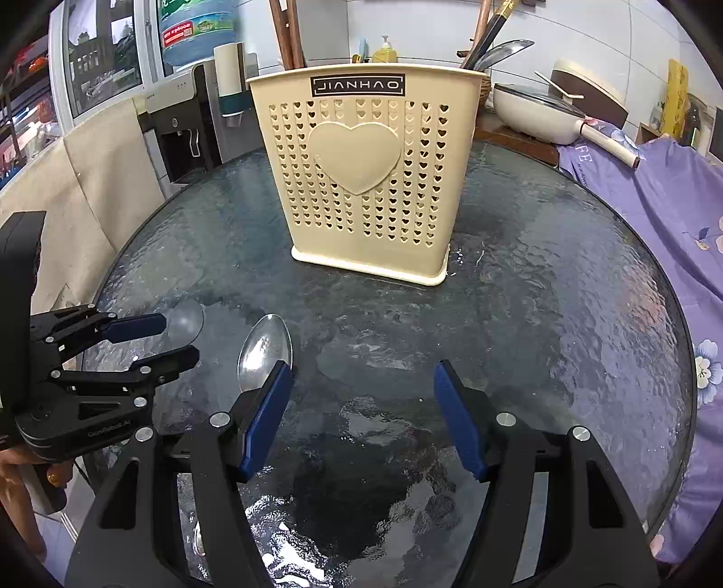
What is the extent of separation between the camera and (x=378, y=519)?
0.352ft

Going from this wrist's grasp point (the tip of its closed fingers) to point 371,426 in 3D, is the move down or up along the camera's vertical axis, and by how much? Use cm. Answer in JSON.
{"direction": "down", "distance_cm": 3.9}

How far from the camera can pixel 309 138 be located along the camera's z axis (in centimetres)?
15.2

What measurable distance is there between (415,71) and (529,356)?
19.1cm

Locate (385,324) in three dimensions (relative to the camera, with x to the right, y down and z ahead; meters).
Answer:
(0.017, 0.022, 0.193)

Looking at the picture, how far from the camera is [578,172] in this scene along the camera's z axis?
50.1cm

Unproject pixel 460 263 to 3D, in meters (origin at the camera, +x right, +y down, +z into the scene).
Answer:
(0.088, -0.025, 0.234)

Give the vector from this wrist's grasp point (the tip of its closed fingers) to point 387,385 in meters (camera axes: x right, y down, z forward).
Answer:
(0.015, 0.020, 0.032)

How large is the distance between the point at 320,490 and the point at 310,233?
0.182 meters

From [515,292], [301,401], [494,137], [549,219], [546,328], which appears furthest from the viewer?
[494,137]

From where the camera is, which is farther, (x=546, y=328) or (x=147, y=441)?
(x=546, y=328)

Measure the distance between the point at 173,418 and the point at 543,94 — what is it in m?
0.996

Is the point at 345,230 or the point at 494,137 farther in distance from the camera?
the point at 494,137

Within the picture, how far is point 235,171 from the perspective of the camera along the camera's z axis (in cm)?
42.2

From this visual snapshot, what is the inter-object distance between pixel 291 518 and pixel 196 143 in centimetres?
97.1

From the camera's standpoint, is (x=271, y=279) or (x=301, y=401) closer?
(x=301, y=401)

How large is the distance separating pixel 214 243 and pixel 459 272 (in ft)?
0.823

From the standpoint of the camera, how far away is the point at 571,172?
511mm

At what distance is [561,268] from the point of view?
226mm

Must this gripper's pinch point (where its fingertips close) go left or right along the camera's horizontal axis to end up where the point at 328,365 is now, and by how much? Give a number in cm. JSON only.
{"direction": "left", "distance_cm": 2.2}

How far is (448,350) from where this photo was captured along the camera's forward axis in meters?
0.176

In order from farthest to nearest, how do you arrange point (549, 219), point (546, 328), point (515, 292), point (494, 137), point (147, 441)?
point (494, 137) → point (549, 219) → point (515, 292) → point (546, 328) → point (147, 441)

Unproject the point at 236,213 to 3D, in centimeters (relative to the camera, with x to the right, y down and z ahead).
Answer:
(-15.4, -9.7, 31.2)

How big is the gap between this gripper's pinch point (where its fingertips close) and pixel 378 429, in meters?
0.044

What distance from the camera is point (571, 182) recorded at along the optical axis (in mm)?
384

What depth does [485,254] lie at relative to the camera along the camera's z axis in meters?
0.241

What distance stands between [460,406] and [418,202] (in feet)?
0.420
